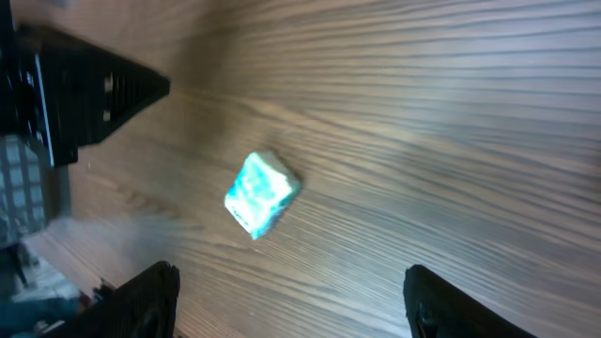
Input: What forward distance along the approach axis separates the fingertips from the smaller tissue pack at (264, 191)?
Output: 17.5 cm
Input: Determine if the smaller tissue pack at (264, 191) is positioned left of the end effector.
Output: yep
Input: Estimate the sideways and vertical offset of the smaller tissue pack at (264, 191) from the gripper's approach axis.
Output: 3.2 cm to the left and 6.5 cm down
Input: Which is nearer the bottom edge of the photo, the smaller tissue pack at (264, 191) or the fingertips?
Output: the fingertips
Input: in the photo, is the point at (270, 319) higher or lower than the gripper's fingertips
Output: lower
